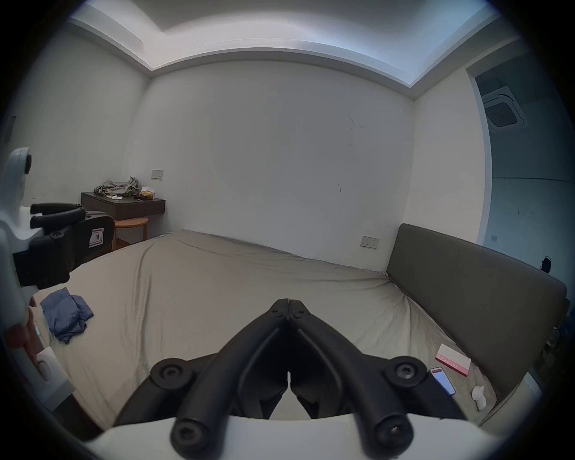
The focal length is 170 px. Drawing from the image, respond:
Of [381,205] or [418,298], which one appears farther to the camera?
[381,205]

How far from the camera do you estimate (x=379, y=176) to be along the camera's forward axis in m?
1.316

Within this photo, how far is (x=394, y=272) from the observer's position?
49.69 inches

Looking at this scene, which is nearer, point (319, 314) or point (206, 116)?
point (319, 314)

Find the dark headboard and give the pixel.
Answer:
(475,280)

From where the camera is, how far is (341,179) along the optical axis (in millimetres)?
1343

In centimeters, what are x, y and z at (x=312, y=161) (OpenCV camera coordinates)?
(21.2, -57.2, 133.2)

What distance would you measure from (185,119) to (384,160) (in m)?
1.975

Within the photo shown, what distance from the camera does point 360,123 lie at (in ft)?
4.076

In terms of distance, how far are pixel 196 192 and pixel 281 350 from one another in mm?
1633

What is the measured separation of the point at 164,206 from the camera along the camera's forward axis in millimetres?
1442

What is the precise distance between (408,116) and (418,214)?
40.16 inches

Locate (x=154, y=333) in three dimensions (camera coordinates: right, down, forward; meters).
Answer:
(-0.425, 0.328, 0.367)

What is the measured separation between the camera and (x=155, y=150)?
135.3 centimetres

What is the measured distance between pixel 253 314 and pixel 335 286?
0.589m

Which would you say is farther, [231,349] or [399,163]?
[399,163]

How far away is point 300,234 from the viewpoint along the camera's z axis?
1.439 meters

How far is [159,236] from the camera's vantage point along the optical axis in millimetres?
1128
